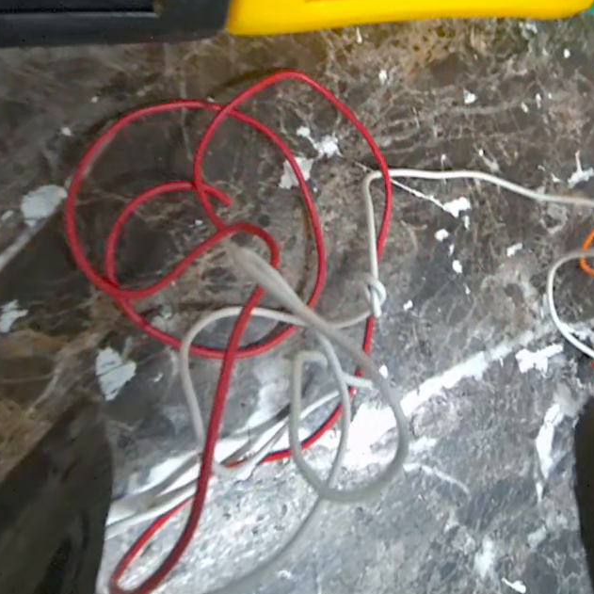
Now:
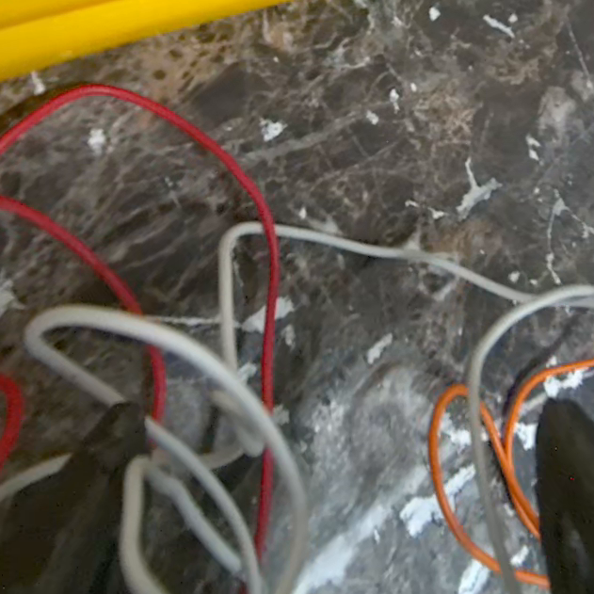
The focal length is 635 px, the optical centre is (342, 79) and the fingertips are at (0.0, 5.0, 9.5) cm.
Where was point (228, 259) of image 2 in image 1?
[440, 165]
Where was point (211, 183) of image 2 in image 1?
[435, 118]
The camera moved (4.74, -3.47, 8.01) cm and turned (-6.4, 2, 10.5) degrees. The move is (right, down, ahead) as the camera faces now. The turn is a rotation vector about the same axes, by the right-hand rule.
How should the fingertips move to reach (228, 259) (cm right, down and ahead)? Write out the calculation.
Match in image 1: (440, 165)
Lens distortion: small
Without the rotation = (440, 165) rotated by (6.4, -2, -10.5) degrees = (424, 77)
Parallax in x = 424 - 228 = 196 px
Pixels from centre = 424 - 342 = 82 px
Depth = (focal length * move right - pixels from centre * move ahead) / parallax = (635 * 4.74 - 82 * 8.01) / 196 = (3009.9 - 656.82) / 196 = 2353.08 / 196 = 12.0 cm
Right of the camera: about -2.2 cm
Down from the camera: about 3.2 cm
From the fingertips = (right, down, depth) - fingertips = (-2.2, 3.2, 12.0) - (0.0, 5.0, 9.5) = (-2.2, -1.8, 2.5) cm
Would the fingertips close on that exact spot? no
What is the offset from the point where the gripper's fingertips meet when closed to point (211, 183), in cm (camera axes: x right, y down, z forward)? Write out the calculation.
Match in image 1: (435, 118)
Lens distortion: small
Without the rotation = (435, 118) rotated by (6.4, -2, -10.5) degrees = (412, 32)
Parallax in x = 412 - 211 = 201 px
Pixels from centre = 412 - 342 = 70 px
Depth = (focal length * move right - pixels from centre * move ahead) / parallax = (635 * 4.74 - 70 * 8.01) / 201 = (3009.9 - 560.7) / 201 = 2449.2 / 201 = 12.2 cm
Right of the camera = (x - centre x) * depth / focal length = (211 - 342) * 12.2 / 635 = -2.5 cm
Down from the camera = (y - centre y) * depth / focal length = (183 - 79) * 12.2 / 635 = 2.0 cm
From the fingertips = (right, down, depth) - fingertips = (-2.5, 2.0, 12.2) - (0.0, 5.0, 9.5) = (-2.5, -3.0, 2.7) cm
Would the fingertips close on that exact spot? no
